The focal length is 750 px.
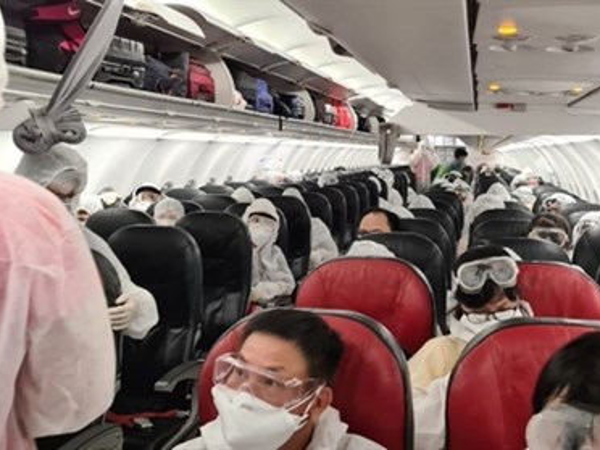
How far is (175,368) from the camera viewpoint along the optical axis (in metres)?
3.71

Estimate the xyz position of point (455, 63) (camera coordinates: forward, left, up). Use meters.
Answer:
(3.25, -0.68, 0.71)

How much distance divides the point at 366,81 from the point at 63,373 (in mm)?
11145

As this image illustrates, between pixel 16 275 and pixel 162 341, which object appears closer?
pixel 16 275

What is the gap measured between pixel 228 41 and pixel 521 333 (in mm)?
4862

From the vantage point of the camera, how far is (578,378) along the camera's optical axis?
1.88 m

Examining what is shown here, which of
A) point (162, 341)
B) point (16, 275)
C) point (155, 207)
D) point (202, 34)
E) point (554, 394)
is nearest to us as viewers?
point (16, 275)

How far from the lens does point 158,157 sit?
11.9 metres

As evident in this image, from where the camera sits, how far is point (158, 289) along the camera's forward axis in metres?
4.10

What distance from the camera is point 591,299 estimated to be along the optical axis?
3.53 metres

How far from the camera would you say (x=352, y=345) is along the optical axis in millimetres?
2440

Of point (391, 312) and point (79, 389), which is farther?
point (391, 312)

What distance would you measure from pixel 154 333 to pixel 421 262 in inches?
71.6

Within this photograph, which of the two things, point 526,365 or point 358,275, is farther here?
point 358,275

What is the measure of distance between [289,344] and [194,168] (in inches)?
452

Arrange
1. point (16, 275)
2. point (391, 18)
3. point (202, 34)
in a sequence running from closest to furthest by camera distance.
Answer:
point (16, 275) < point (391, 18) < point (202, 34)

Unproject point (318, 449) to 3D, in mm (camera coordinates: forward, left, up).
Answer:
(2242, -56, -670)

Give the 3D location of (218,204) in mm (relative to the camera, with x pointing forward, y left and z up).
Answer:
(8257, 888, 230)

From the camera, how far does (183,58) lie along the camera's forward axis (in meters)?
6.10

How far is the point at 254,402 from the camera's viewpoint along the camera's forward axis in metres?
2.18

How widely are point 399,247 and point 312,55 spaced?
187 inches

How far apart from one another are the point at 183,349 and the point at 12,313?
8.46 ft

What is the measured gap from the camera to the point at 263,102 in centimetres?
810
